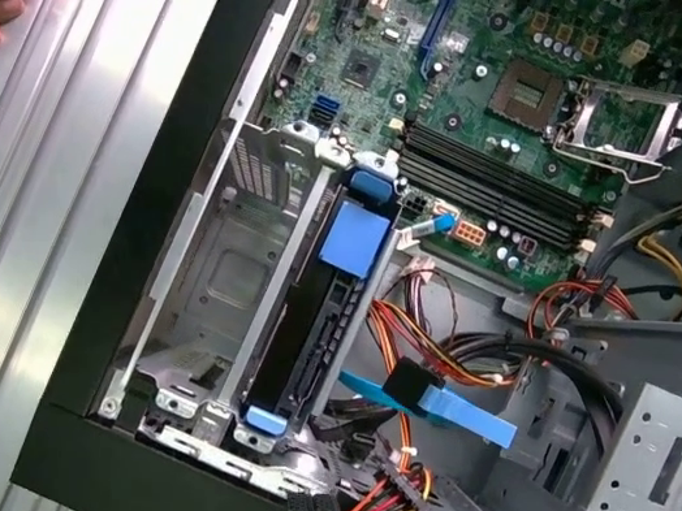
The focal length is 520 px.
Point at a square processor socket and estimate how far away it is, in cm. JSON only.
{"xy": [527, 94], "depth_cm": 34.6}
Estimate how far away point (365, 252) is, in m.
0.21
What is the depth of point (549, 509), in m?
0.28
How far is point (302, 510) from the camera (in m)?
0.14
